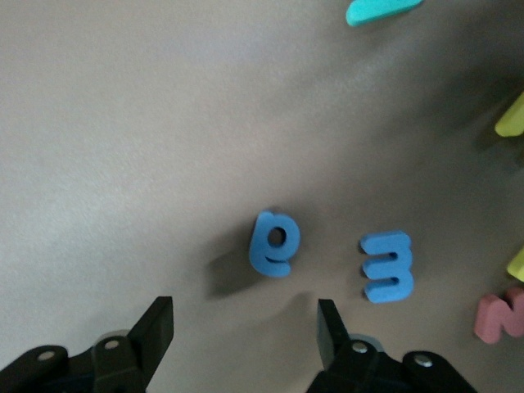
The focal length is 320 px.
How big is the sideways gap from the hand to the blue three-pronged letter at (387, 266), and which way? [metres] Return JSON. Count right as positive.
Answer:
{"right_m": 0.075}
